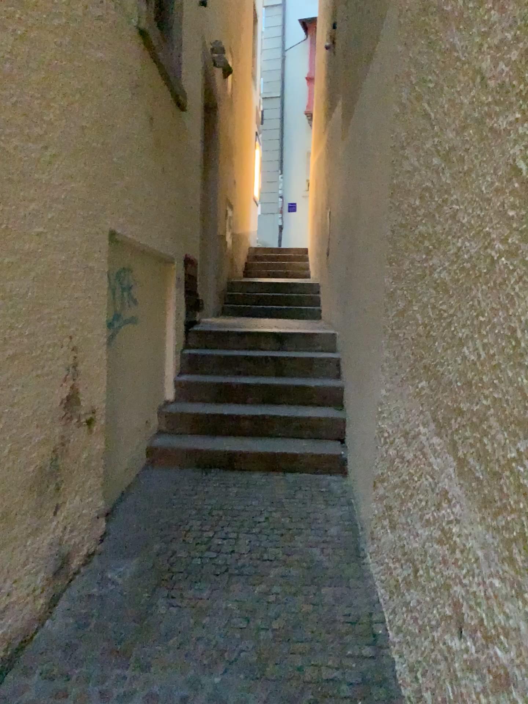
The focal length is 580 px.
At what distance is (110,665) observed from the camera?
6.30ft

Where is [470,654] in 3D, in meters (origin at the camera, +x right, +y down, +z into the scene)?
(0.42, 0.62, 1.17)

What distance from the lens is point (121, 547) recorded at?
2.73 metres

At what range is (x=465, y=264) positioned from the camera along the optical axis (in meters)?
1.36

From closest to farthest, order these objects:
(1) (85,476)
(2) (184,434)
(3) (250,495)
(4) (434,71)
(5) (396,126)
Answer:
1. (4) (434,71)
2. (5) (396,126)
3. (1) (85,476)
4. (3) (250,495)
5. (2) (184,434)

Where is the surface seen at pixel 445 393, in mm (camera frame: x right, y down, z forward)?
(458, 123, 1465)

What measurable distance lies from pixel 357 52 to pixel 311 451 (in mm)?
2591

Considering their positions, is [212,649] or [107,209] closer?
[212,649]

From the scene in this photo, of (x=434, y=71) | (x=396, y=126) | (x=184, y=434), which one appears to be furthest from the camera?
(x=184, y=434)

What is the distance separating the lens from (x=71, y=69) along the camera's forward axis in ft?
7.34

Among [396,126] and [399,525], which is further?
[396,126]

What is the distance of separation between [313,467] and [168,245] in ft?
6.27

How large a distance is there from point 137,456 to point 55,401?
5.72 feet

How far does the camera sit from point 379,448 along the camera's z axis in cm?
243

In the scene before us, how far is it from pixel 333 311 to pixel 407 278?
2.94m

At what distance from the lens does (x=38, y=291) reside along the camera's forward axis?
2.06 meters

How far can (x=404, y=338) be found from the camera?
2072 mm

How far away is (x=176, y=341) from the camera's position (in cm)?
480

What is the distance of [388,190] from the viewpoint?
2510 millimetres

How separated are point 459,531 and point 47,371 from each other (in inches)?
60.9

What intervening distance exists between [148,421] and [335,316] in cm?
168

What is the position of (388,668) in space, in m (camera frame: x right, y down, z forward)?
(0.41, 1.06, 1.91)

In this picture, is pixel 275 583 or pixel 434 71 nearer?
pixel 434 71
